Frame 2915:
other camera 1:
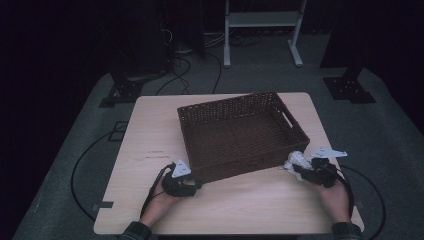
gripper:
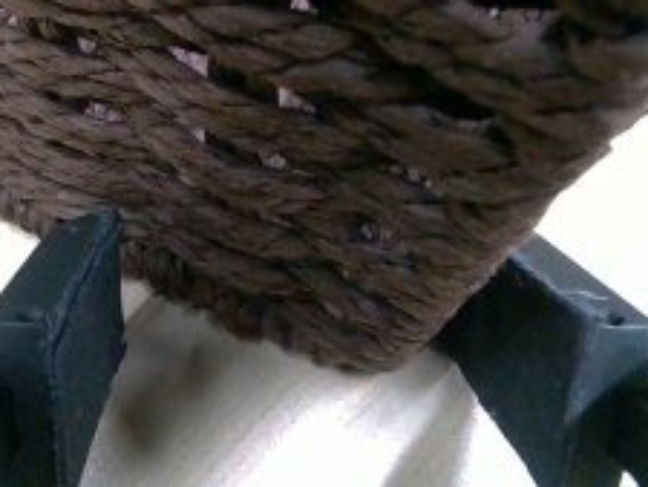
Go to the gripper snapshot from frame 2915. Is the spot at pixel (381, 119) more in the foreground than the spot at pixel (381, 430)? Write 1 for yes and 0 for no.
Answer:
1
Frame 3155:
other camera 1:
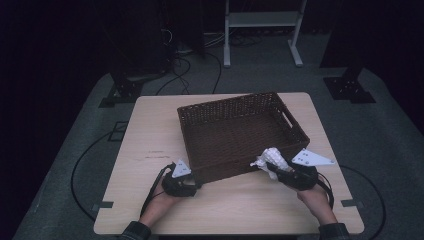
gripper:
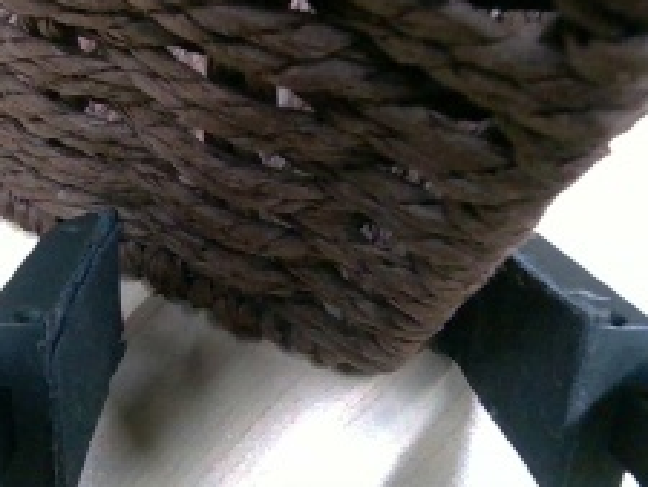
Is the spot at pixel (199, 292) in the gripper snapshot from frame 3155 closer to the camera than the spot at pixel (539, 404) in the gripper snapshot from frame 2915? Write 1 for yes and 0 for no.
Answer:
0
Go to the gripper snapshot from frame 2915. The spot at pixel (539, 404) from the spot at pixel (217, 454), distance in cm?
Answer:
6.3
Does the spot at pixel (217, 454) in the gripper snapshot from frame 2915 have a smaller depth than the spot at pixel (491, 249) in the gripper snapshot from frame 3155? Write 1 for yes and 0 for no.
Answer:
0
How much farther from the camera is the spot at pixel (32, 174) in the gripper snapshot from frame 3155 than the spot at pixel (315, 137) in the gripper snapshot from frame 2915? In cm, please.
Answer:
2.5
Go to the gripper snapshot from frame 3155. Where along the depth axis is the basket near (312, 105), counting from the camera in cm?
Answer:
6.6
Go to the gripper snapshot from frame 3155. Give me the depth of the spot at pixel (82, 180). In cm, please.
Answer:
9.1
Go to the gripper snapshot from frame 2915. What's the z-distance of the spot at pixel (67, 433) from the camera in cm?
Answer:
6.9
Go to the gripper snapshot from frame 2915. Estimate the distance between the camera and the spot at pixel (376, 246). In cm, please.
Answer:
7.7
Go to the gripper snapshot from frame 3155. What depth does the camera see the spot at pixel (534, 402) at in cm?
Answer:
8.0
